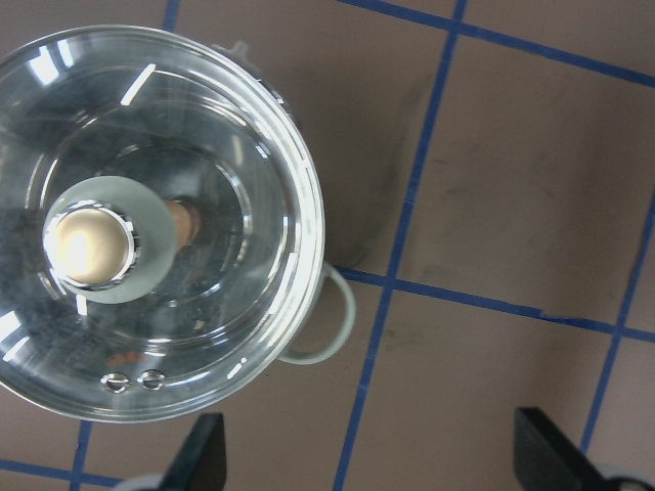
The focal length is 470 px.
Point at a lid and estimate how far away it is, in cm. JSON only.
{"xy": [162, 210], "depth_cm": 23.4}
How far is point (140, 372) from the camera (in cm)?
30.1
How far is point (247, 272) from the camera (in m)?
0.331
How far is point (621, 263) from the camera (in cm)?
43.9
